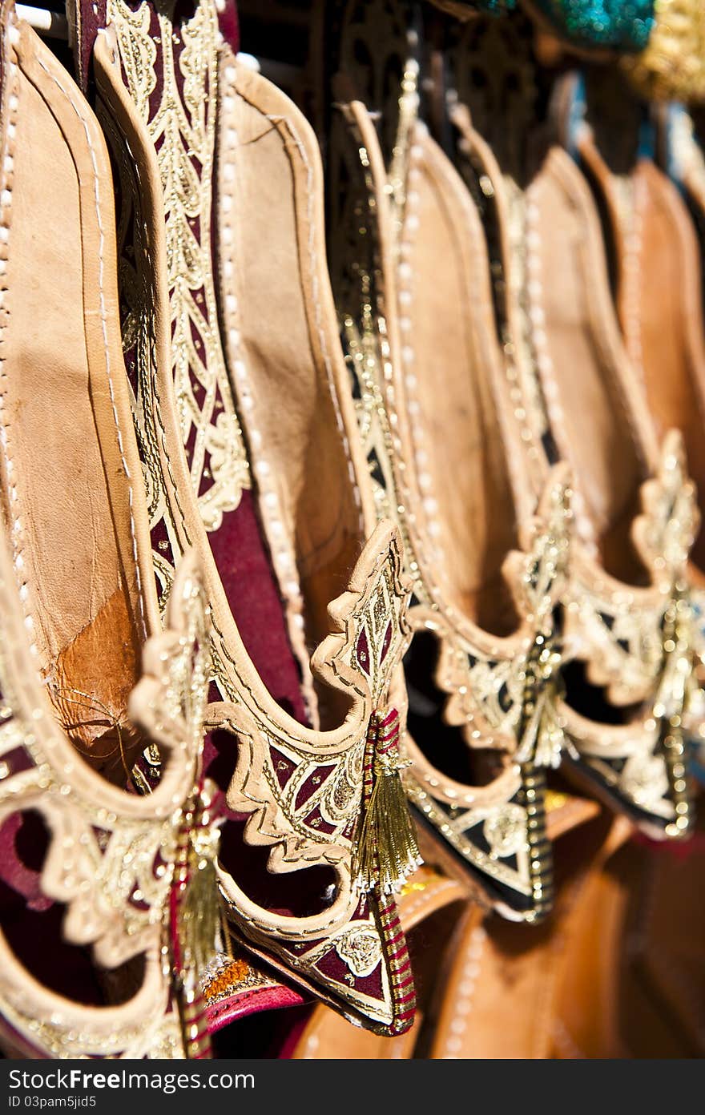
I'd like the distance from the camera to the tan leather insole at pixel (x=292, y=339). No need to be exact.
About 39 cm.
